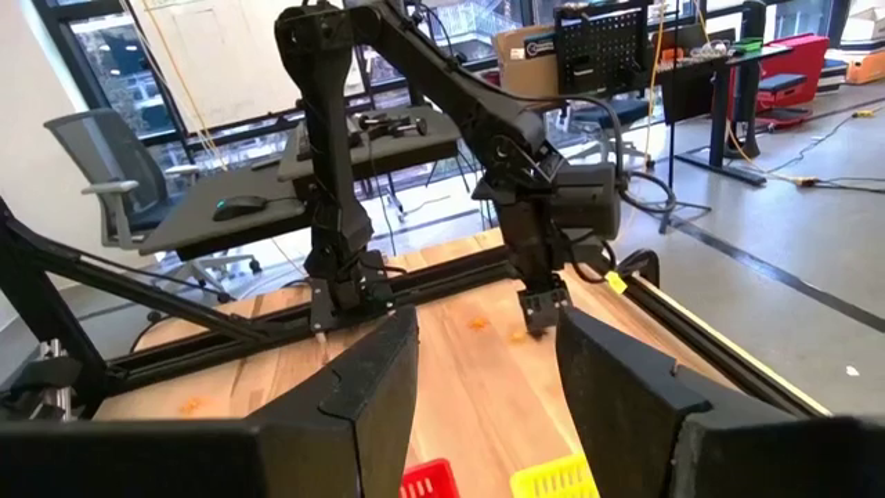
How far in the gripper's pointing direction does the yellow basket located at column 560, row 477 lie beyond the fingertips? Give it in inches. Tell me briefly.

6.5 inches along the approach axis.

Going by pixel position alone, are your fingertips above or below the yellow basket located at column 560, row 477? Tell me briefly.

The fingertips appear above the yellow basket located at column 560, row 477 in the photo.

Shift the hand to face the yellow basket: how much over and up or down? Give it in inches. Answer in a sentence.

Shift it 2.9 inches right and 9.2 inches down.

